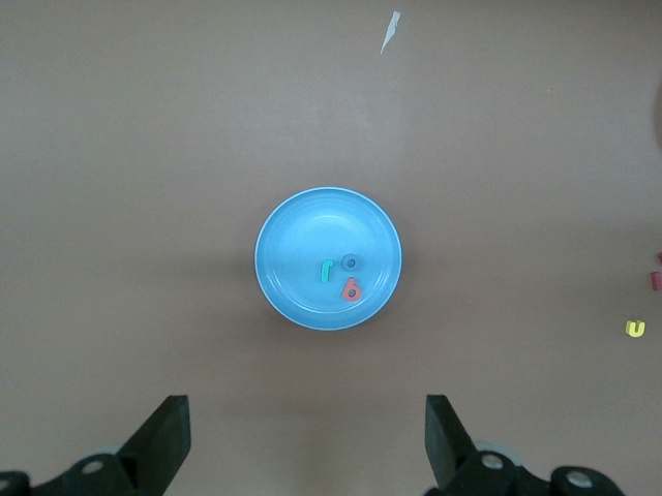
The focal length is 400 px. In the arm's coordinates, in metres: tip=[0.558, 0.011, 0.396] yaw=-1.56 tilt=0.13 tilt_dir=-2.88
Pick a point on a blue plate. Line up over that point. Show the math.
Blue plate: pixel (327, 248)
Where the gripper would land: (317, 237)
Offset right in the picture ≈ 0.014 m
Offset up in the picture ≈ -0.016 m
Picture right, in the arm's axes = (cos(yaw), sin(yaw)) = (cos(-1.56), sin(-1.56)) = (0.011, -1.000)
Picture up, in the arm's axes = (-sin(yaw), cos(yaw)) = (1.000, 0.011)
Move = offset right * picture right + offset up * picture up = 0.014 * (0.011, -1.000) + (-0.016) * (1.000, 0.011) = (-0.016, -0.014) m
Target = tip + move = (0.558, 0.011) + (-0.016, -0.014) = (0.542, -0.003) m
Length of the move = sqrt((-0.016)^2 + (-0.014)^2) = 0.021 m
Lined up before moving (within 0.02 m)? 0.021 >= 0.02, so no
